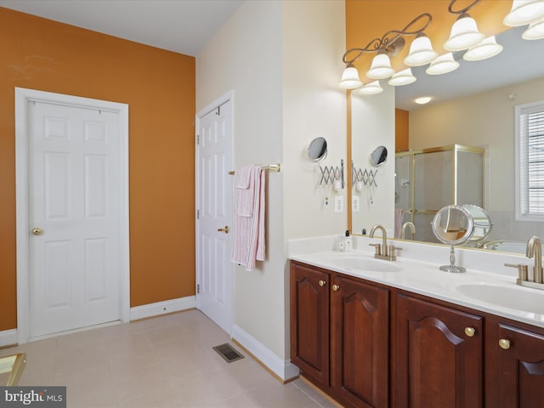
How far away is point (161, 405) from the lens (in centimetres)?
185

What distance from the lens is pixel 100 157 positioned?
2994 millimetres

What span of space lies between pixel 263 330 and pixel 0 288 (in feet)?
7.35

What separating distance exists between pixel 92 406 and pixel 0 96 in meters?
2.54

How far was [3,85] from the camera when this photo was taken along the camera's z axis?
2566mm

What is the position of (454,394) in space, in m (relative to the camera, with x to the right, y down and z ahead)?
(0.70, 0.74, 1.18)

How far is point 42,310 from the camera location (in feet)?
9.02

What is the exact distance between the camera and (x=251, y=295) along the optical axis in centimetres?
246

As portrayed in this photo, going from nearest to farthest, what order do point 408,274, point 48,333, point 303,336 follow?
point 408,274 → point 303,336 → point 48,333

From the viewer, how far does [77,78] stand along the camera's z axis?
286cm

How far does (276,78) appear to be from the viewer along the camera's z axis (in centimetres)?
211

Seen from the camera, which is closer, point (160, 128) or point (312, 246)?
point (312, 246)

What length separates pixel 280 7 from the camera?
2.06 meters

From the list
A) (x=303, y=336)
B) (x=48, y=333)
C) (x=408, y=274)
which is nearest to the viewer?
(x=408, y=274)

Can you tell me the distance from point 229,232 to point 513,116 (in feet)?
7.10

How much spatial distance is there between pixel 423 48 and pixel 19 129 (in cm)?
314

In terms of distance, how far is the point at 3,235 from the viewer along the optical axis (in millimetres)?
2559

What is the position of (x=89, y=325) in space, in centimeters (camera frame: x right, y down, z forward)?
(-177, 117, 295)

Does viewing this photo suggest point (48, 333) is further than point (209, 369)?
Yes

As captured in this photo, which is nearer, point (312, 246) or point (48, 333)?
point (312, 246)

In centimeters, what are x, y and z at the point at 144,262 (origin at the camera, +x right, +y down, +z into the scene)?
(-134, 61, 319)

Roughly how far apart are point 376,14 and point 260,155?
1269 mm

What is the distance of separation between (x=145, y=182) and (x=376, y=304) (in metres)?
2.61
